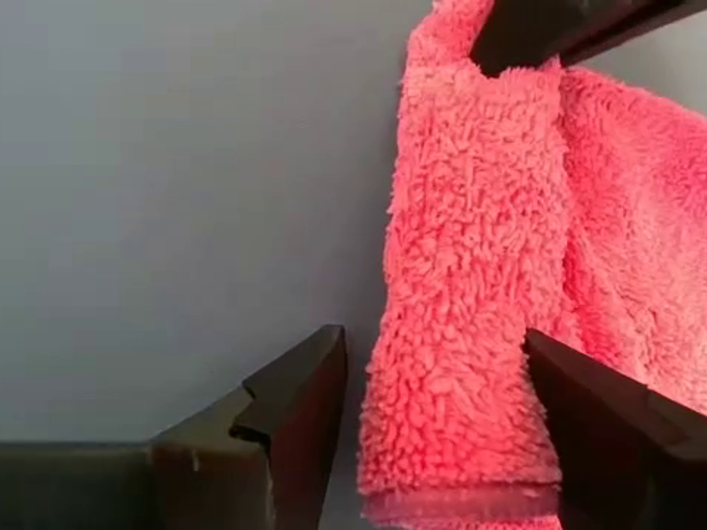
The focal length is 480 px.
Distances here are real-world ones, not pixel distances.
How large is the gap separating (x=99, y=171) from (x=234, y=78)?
1.86 inches

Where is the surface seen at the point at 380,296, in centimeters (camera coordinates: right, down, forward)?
(0.8, 0.9, 13.2)

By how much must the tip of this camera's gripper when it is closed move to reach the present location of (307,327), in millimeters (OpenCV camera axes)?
(-29, -3, 15)

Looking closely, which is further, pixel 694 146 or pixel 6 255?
pixel 694 146

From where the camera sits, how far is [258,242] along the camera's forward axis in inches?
4.97

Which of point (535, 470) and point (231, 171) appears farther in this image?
point (231, 171)

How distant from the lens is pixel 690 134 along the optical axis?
15.9 cm

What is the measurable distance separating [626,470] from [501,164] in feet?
0.250

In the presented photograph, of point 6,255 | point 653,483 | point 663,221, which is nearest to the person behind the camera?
point 653,483

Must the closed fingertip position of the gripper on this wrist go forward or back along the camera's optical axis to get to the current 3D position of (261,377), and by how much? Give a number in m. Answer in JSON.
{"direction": "back", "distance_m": 0.030}

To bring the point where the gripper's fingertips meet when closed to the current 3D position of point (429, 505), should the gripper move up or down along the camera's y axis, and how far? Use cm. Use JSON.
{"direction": "down", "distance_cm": 2.4}

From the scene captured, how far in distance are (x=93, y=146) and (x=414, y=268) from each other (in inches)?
3.32

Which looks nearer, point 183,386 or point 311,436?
point 311,436

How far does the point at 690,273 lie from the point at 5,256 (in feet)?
0.618

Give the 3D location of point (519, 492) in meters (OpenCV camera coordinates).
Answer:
(0.029, 0.040, 0.081)

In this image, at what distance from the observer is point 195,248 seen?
12.0cm

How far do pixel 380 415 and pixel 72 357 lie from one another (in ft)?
0.218

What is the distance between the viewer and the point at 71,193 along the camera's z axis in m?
0.115

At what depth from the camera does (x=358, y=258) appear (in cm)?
13.4

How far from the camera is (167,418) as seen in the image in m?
0.105

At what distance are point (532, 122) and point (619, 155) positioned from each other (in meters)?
0.052

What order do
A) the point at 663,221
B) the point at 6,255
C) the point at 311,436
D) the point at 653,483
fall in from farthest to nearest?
1. the point at 663,221
2. the point at 6,255
3. the point at 311,436
4. the point at 653,483

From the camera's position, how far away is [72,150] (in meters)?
0.118

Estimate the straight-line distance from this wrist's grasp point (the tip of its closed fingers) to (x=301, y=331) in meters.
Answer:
0.033

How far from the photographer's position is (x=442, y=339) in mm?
95

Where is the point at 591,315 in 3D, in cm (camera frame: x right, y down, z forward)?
(6.6, 1.4, 12.7)

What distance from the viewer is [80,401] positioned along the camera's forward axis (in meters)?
0.101
